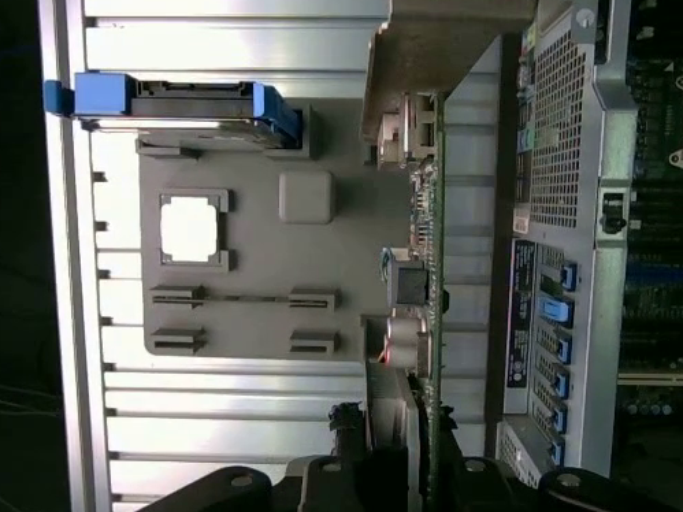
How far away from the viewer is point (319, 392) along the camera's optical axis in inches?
17.83

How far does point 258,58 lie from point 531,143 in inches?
8.61

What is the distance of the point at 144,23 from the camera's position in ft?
1.418

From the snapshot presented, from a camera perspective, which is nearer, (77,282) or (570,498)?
(570,498)

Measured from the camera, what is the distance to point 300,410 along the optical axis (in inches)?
17.97

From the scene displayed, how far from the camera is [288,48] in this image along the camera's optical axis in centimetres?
42.5

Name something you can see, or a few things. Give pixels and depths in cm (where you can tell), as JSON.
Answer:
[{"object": "case wall", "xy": [582, 210], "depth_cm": 27.8}, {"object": "holder plate", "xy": [253, 256], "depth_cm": 43.8}, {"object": "gpu", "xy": [426, 266]}]

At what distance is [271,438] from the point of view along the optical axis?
46.1 cm

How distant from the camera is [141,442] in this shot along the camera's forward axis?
0.471 m

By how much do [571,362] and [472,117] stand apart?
21.3 cm

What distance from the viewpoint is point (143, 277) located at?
445mm

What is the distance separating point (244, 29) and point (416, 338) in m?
0.356

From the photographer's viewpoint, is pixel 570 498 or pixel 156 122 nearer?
pixel 570 498

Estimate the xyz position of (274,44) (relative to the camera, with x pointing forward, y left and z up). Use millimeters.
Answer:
(425, 52, 165)

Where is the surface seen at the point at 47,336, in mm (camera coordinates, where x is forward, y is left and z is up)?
(1348, 729, -199)

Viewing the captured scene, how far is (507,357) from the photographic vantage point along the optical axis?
0.423 m

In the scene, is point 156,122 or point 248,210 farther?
point 248,210
